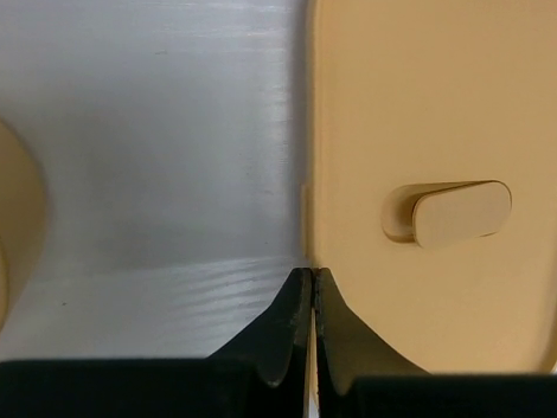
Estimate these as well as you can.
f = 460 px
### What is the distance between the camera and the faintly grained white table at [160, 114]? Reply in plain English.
The faintly grained white table at [160, 114] is at a depth of 13.4 cm.

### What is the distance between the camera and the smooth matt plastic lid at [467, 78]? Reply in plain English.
The smooth matt plastic lid at [467, 78] is at a depth of 14.2 cm.

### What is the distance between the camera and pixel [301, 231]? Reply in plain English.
Pixel [301, 231] is at a depth of 15.5 cm.

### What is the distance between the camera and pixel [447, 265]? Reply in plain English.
Pixel [447, 265] is at a depth of 15.7 cm.

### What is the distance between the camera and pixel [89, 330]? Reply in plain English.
Pixel [89, 330] is at a depth of 15.5 cm.

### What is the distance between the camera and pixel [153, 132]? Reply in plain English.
Pixel [153, 132] is at a depth of 13.6 cm.

